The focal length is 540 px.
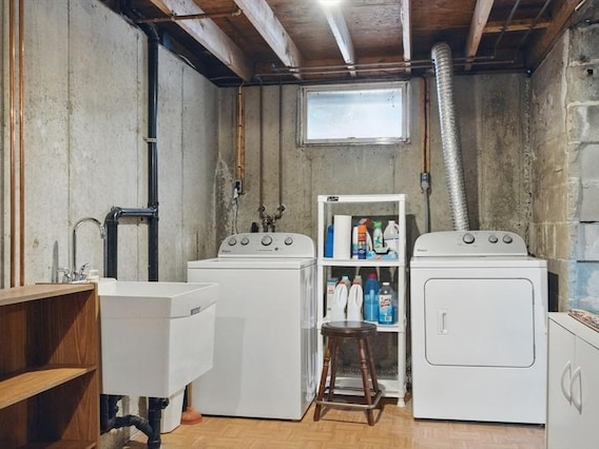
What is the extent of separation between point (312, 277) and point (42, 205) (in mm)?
1809

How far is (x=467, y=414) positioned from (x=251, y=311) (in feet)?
4.59

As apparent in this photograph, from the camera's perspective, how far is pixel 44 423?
216cm

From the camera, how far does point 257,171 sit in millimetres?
4218

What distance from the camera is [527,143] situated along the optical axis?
3.84m

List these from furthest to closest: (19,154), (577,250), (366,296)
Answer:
1. (366,296)
2. (577,250)
3. (19,154)

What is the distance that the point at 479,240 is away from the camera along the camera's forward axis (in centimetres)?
353

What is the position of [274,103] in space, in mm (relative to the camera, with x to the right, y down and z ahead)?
(-191, -935, 4200)

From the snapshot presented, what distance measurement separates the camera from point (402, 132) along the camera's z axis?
13.2 feet

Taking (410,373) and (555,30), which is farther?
(410,373)

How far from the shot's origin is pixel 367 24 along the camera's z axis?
3391 millimetres

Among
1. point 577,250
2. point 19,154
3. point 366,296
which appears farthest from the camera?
point 366,296

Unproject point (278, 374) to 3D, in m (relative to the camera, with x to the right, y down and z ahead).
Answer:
(-0.12, 0.89, 3.21)

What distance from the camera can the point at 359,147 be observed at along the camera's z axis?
13.3 ft

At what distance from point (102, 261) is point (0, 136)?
2.69 ft

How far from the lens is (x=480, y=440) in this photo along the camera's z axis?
291cm

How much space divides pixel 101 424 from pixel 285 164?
229 centimetres

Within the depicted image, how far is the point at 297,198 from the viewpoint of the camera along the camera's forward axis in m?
4.15

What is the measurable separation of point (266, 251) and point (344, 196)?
2.19 feet

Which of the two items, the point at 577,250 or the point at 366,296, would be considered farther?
the point at 366,296

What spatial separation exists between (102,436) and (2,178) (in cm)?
134

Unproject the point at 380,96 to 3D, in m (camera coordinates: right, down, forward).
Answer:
(0.61, -0.97, 4.10)

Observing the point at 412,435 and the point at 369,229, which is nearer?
the point at 412,435
